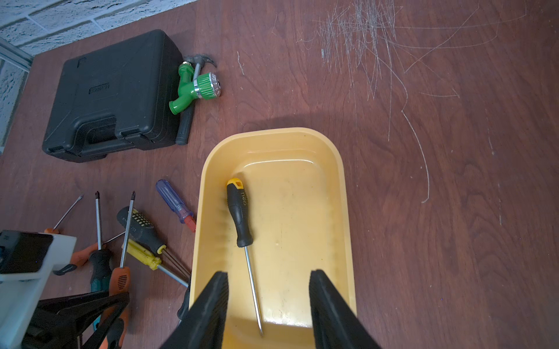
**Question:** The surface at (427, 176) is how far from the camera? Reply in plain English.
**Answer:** Roughly 24.3 cm from the viewpoint.

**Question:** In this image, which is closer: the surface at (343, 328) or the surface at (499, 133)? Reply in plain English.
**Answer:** The surface at (343, 328) sits closer.

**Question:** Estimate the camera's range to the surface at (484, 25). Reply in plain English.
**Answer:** It's about 27.2 cm away.

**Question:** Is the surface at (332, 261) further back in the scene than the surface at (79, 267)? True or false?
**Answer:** False.

